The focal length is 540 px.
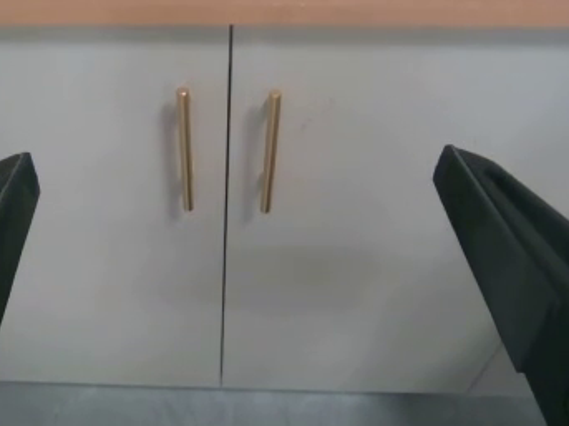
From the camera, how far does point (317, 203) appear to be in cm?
57.3

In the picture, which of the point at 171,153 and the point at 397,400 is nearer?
the point at 171,153

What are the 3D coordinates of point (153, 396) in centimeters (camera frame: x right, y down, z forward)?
(-23.1, 32.1, 93.4)

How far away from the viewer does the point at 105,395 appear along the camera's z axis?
0.924 meters

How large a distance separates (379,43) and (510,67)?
0.113 metres

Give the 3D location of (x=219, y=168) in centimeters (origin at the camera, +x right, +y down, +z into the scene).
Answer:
(-6.4, -4.3, 52.0)

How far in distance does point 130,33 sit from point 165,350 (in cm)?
49.3

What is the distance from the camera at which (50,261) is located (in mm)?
608

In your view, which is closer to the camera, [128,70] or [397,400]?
[128,70]

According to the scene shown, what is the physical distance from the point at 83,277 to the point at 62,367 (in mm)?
239

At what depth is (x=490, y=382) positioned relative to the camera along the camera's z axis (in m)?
0.903

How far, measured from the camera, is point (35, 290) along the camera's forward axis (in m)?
0.642

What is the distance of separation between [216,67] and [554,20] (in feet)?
0.838

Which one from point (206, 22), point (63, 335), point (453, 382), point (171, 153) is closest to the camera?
point (206, 22)

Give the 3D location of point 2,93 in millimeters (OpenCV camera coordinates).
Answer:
(-243, -103, 433)

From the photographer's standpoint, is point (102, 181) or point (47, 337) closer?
point (102, 181)

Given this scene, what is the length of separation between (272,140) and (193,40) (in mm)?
122

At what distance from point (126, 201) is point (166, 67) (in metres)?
0.171

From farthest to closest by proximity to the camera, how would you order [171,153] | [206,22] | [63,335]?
1. [63,335]
2. [171,153]
3. [206,22]

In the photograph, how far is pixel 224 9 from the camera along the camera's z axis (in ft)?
1.305

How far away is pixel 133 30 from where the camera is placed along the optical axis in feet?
1.328

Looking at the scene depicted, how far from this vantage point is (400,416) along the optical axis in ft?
3.209

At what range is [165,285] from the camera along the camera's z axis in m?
0.660
